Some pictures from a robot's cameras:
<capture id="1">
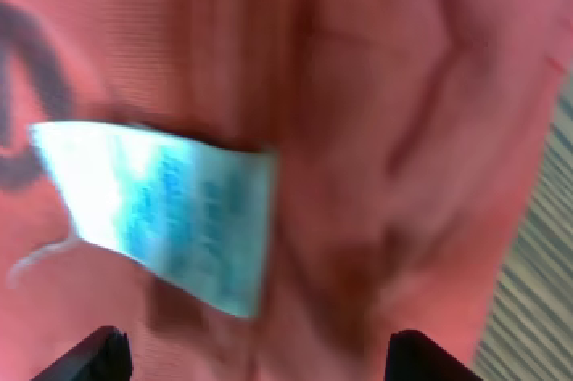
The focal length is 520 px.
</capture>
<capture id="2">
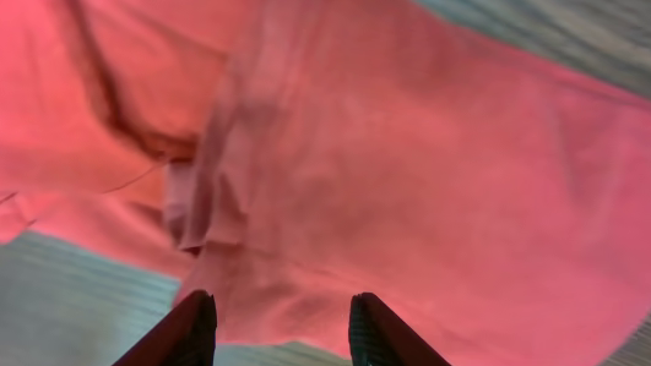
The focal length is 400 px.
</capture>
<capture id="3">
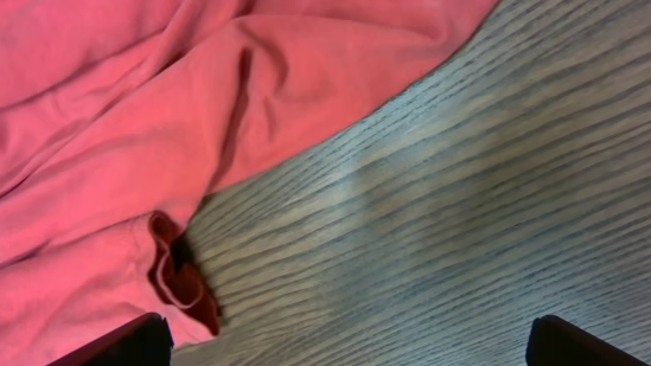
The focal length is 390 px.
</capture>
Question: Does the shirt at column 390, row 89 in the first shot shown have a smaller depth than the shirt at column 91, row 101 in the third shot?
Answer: Yes.

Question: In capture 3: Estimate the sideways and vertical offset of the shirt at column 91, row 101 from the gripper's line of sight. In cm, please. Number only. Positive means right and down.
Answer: -15.8, -2.6

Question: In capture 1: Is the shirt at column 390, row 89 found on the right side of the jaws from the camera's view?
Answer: Yes.

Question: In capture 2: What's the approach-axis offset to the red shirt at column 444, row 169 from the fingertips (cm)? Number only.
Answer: 9.0

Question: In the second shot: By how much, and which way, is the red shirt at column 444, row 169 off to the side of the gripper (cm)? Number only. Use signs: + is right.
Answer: 7.3

